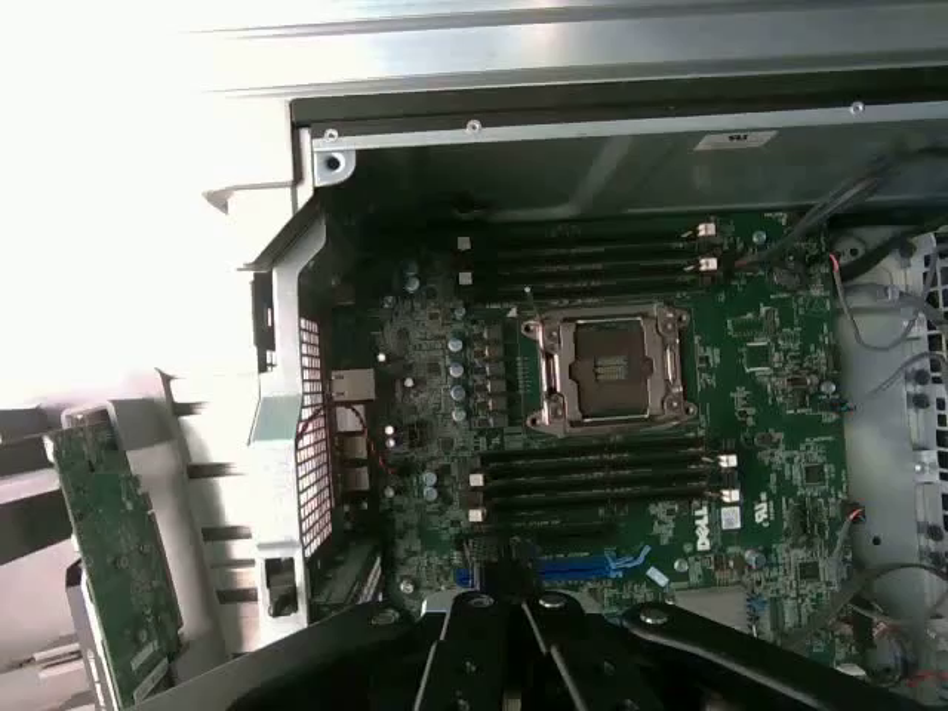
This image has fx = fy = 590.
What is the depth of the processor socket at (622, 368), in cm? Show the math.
Real size ≈ 8.3 cm
Edges: (541, 374), (678, 365)
Apparent size = √((678 - 541)² + (374 - 365)²) = 137 px
Depth = focal length · real size / apparent size = 590 · 8.3 / 137 = 35.7 cm
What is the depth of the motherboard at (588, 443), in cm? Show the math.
Real size ≈ 23.0 cm
Edges: (581, 223), (594, 602)
Apparent size = √((594 - 581)² + (602 - 223)²) = 379 px
Depth = focal length · real size / apparent size = 590 · 23.0 / 379 = 35.8 cm
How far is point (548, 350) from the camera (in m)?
0.350
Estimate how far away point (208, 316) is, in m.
0.369
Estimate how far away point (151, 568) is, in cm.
32.9
